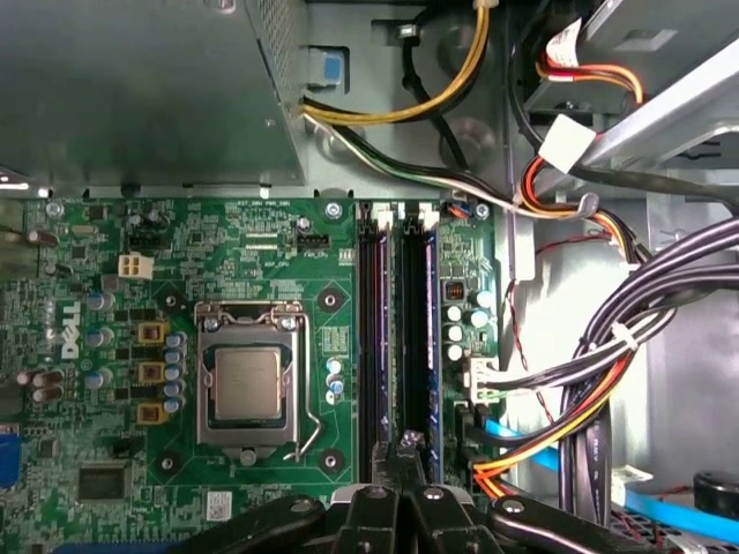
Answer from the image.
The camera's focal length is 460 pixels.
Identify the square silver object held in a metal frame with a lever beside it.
It is a computer processor seated in its socket.
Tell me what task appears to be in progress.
A robotic gripper seems to be working on the memory modules inside an open desktop computer.
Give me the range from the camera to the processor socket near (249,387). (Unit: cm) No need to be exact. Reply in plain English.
Looking through the camera, the processor socket near (249,387) is about 21 cm away.
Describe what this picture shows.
A black gripper reaches into an open metal computer case containing a green Dell motherboard with an exposed processor, memory sticks and bundles of coloured cables.
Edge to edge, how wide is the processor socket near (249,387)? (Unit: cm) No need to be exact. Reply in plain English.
A gripper closing on the processor socket near (249,387) needs an opening of about 3 cm.
